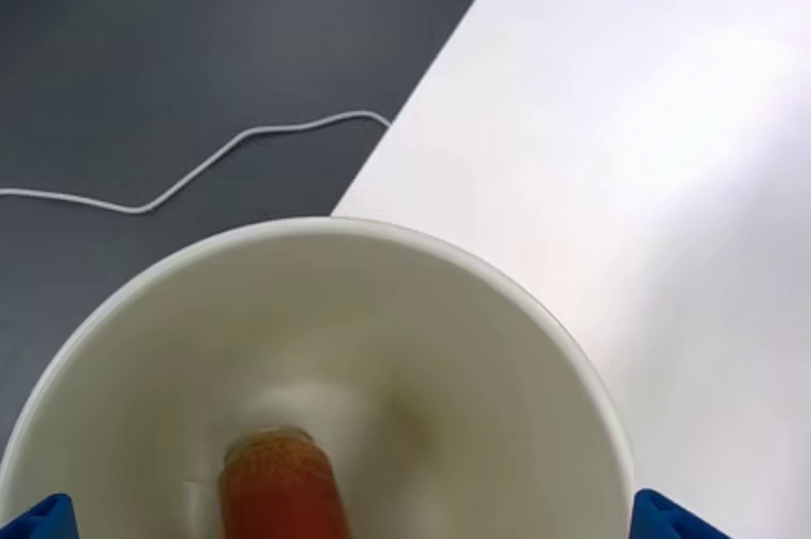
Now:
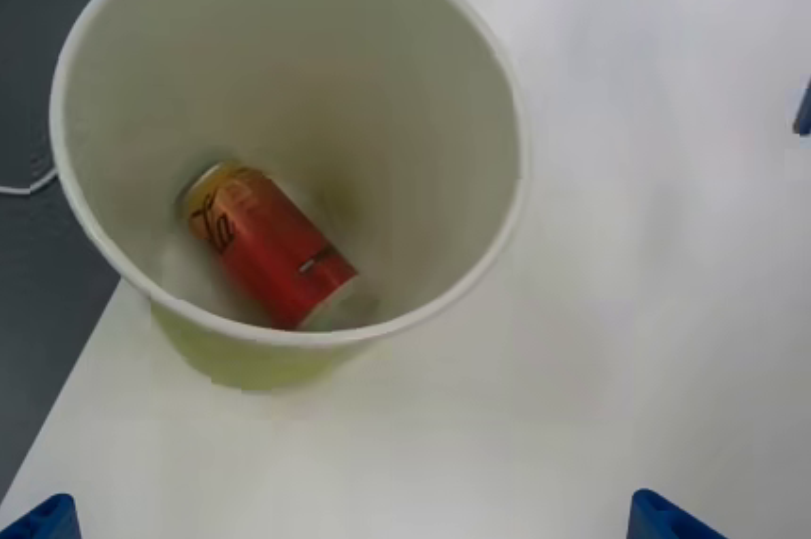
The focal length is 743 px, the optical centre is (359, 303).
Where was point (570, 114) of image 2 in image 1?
[732, 312]
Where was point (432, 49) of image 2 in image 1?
[541, 389]
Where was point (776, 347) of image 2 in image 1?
out of view
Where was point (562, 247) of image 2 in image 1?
[693, 494]
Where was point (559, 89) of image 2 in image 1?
[723, 277]
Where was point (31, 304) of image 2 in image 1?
hidden
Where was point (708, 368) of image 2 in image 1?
out of view
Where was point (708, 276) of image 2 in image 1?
out of view
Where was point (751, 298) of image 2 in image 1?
out of view
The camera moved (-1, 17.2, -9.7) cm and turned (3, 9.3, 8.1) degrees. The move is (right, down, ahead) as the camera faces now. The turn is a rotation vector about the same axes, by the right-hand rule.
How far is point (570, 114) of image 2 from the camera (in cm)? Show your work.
Same point in image 1: (732, 312)
Lens distortion: small
With the camera's turn undone = (732, 312) rotated by (-3, -9.3, -8.1) degrees = (592, 308)
Disparity in y = 308 - 114 = 194 px
Pixels from centre = 308 - 303 = 5 px
Depth = (focal length · move down - pixels from centre · move ahead) / disparity = (743 · 17.2 - 5 · (-9.7)) / 194 = (12779.6 - (-48.5)) / 194 = 12828.1 / 194 = 66.1 cm
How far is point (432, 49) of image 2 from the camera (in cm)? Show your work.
Same point in image 1: (541, 389)
Lens distortion: small
With the camera's turn undone = (541, 389) rotated by (-3, -9.3, -8.1) degrees = (431, 408)
Disparity in y = 408 - 49 = 359 px
Pixels from centre = 408 - 303 = 105 px
Depth = (focal length · move down - pixels from centre · move ahead) / disparity = (743 · 17.2 - 105 · (-9.7)) / 359 = (12779.6 - (-1018.5)) / 359 = 13798.1 / 359 = 38.4 cm
